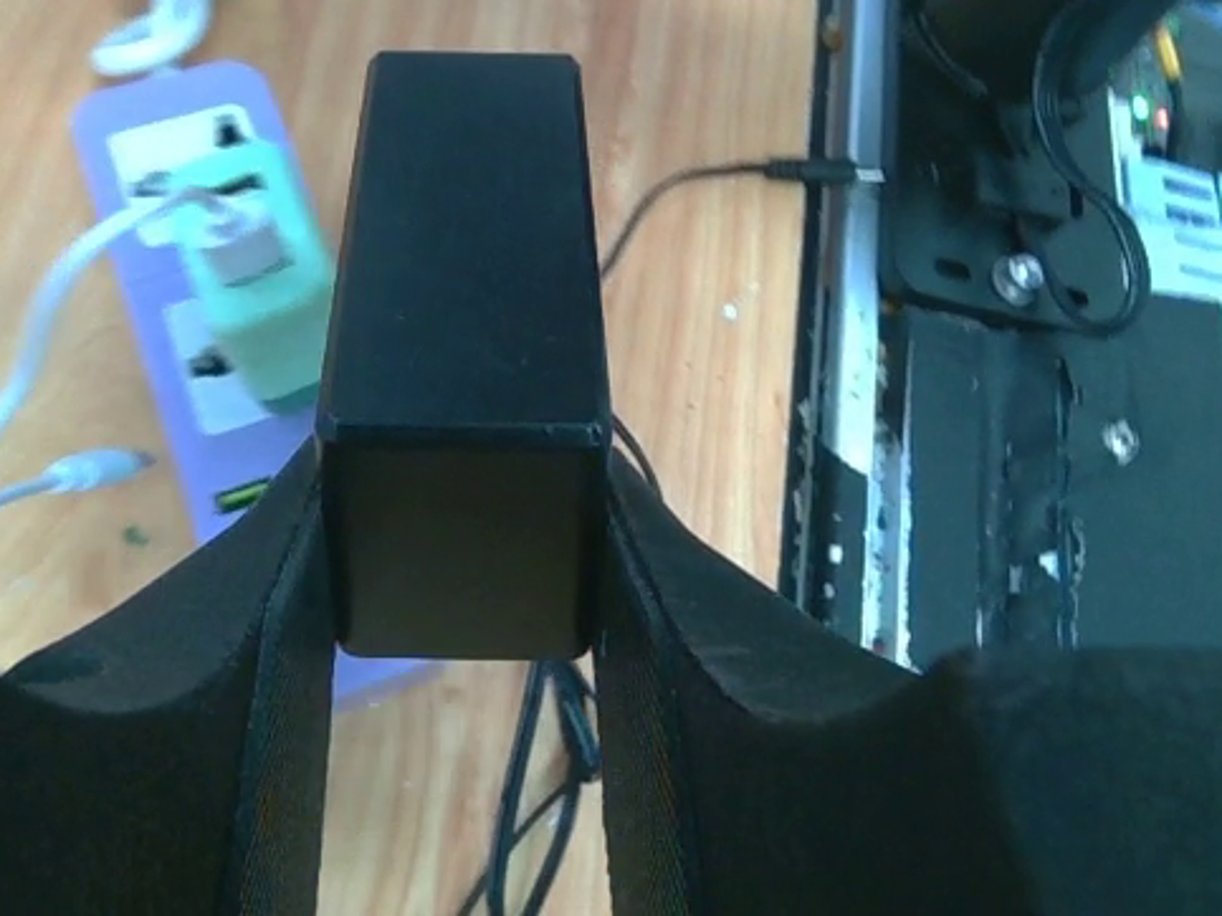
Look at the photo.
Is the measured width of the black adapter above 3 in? no
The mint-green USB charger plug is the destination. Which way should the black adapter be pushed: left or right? left
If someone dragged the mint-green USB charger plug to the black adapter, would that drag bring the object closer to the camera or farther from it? closer
